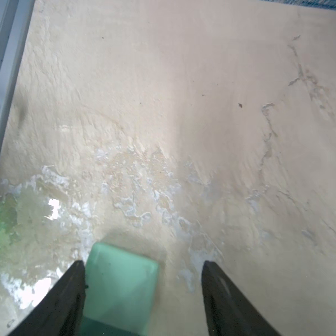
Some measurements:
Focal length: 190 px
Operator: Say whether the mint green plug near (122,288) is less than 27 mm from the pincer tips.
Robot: Yes.
